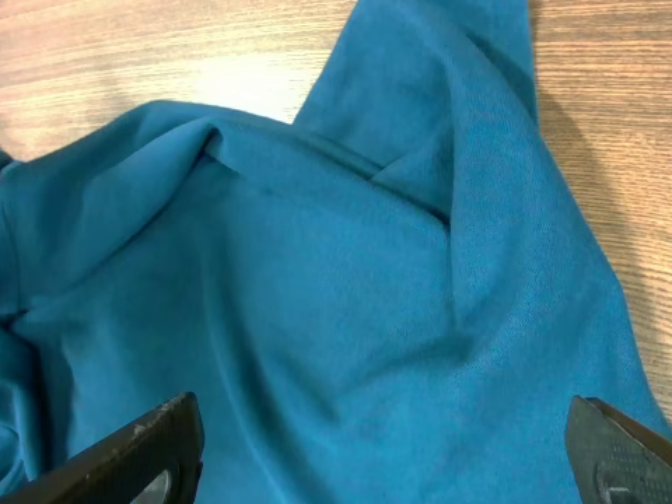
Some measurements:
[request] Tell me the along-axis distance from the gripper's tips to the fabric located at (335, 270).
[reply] 16.8 centimetres.
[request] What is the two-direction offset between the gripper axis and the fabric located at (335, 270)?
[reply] Left: 3.6 centimetres, down: 5.2 centimetres.
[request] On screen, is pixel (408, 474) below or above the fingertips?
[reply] Below.
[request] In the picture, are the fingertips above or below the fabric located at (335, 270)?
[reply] Below.
